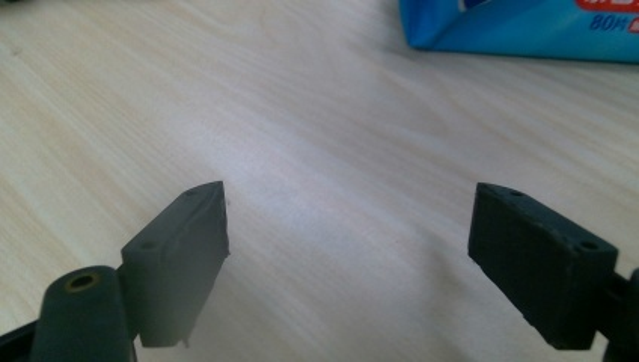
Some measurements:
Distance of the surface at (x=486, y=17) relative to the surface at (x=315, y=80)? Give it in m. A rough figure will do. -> Roughly 0.08 m.
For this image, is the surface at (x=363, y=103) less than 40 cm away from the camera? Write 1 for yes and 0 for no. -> 1
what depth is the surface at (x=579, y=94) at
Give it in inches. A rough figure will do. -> Roughly 6 in.
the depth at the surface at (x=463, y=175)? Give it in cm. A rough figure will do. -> Roughly 13 cm.
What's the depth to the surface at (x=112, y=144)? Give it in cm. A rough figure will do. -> Roughly 15 cm.
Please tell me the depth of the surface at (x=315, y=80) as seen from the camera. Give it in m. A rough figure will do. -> Roughly 0.16 m.
